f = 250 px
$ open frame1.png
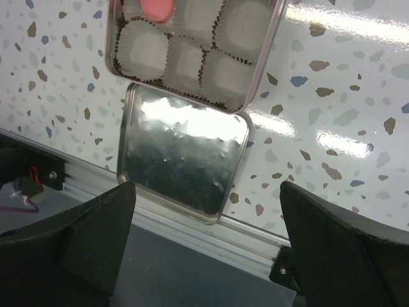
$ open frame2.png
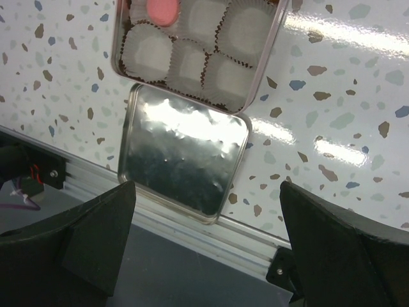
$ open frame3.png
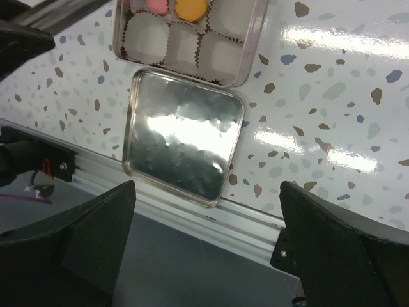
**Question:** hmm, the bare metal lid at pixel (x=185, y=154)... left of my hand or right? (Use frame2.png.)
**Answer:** left

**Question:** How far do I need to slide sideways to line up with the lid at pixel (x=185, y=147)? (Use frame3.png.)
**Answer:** left 37 mm

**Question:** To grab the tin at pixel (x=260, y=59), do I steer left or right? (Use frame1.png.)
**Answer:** right

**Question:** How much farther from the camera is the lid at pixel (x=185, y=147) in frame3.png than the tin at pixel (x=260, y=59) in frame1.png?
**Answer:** 144 mm

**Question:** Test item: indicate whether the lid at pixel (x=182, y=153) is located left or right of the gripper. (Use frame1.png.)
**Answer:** left

